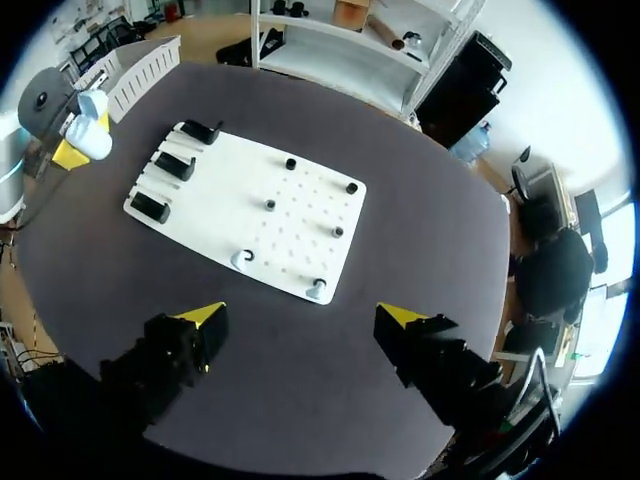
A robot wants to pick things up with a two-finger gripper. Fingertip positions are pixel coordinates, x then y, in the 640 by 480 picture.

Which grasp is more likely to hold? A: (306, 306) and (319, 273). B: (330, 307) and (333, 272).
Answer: A

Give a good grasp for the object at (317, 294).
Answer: [[311, 308], [313, 272]]

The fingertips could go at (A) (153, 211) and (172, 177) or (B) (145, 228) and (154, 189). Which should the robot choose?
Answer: B

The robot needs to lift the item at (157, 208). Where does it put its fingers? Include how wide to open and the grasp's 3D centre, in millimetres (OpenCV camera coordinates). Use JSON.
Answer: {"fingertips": [[148, 227], [164, 196]], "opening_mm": 43, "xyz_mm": [-182, -26, 206]}

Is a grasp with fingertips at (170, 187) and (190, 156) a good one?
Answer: Yes

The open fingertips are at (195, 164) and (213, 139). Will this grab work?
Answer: No

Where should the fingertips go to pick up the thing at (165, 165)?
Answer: [[171, 185], [188, 158]]

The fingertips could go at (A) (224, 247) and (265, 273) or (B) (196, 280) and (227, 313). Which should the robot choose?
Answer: A

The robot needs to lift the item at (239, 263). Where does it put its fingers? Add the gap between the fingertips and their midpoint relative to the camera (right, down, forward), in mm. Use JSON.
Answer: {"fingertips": [[232, 249], [258, 272]], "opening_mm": 37, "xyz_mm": [-64, 28, 210]}

